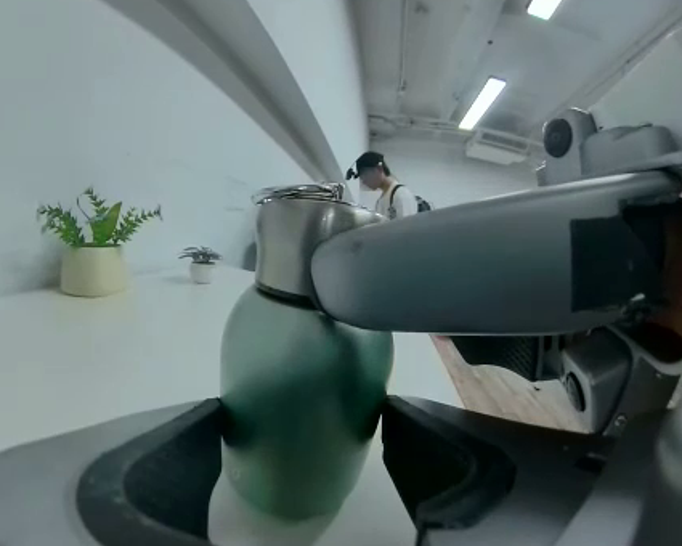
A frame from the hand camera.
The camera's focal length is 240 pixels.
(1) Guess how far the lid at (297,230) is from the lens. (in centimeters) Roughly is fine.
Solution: approx. 7 centimeters
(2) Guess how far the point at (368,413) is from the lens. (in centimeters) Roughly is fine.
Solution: approx. 7 centimeters
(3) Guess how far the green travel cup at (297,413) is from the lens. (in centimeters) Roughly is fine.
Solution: approx. 6 centimeters
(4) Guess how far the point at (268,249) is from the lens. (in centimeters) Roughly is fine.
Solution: approx. 7 centimeters
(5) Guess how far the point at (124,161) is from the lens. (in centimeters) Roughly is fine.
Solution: approx. 36 centimeters
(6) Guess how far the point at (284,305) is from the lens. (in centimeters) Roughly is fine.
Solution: approx. 7 centimeters
